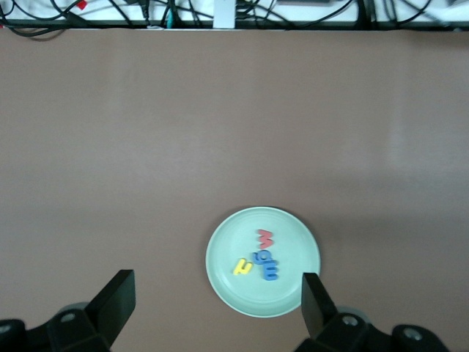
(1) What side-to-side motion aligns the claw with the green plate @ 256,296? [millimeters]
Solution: Right 47 millimeters.
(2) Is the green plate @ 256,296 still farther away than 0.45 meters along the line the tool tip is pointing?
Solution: No.
